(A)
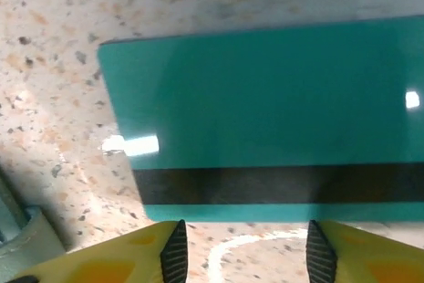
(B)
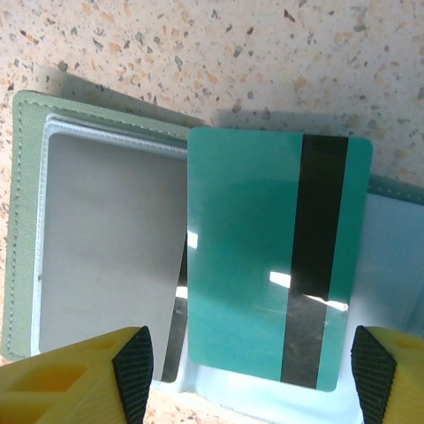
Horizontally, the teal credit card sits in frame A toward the right.
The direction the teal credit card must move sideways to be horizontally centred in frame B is left.
